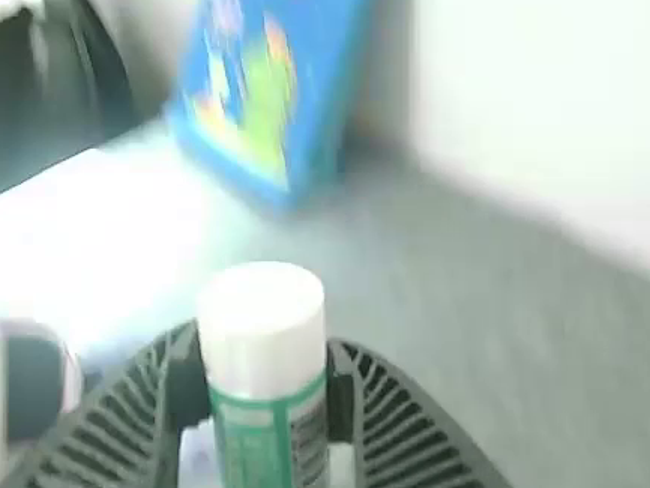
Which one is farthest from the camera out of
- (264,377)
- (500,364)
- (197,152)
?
(197,152)

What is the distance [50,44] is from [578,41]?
0.565m

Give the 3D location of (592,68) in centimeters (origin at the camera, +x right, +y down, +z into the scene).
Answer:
(18.9, -12.4, 48.0)

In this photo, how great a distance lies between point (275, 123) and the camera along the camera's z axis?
1.956ft

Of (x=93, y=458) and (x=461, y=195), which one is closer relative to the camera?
(x=93, y=458)

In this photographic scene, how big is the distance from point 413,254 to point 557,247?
0.351 ft

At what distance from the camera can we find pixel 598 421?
1.326ft

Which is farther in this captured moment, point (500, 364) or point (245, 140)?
point (245, 140)

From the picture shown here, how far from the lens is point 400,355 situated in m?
0.451

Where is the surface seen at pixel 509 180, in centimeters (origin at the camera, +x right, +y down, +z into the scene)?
(15.6, -5.4, 57.6)

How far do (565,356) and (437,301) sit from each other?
0.299 feet

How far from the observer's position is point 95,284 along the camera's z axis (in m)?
0.528

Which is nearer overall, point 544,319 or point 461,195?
point 544,319

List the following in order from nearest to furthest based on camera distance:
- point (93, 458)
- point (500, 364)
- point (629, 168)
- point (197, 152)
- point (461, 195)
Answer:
point (93, 458) < point (500, 364) < point (629, 168) < point (461, 195) < point (197, 152)

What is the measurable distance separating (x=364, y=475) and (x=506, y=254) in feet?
1.441

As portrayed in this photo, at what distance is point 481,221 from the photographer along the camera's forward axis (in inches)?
21.33

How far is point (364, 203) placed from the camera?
22.51 inches

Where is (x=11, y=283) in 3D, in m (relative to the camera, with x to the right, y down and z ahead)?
(-0.250, 0.031, 0.538)

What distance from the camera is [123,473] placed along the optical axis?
8.9 cm

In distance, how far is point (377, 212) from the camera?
56.2 centimetres

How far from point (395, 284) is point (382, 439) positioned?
40.2 cm

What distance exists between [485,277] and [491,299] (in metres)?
0.021

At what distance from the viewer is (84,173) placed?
647 mm
